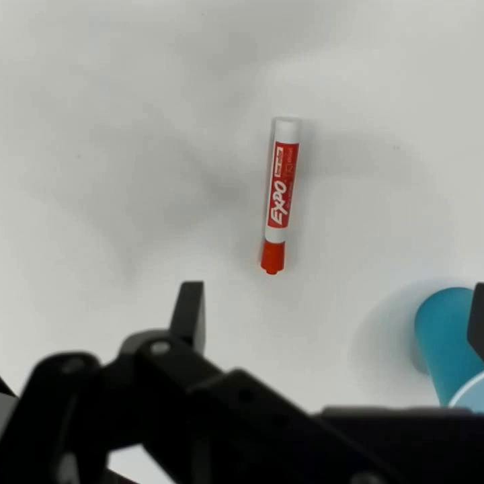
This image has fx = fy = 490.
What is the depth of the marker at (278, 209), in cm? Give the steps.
Actual size: about 12.0 cm
Edge pixels: (273, 274), (287, 118)
Apparent size = sqrt((287 - 273)^2 + (274 - 118)^2) = 157 px
Depth = focal length * actual size / apparent size = 490 * 12.0 / 157 = 37.5 cm
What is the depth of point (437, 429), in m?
0.091
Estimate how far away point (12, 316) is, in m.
0.409
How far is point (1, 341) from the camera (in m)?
0.420
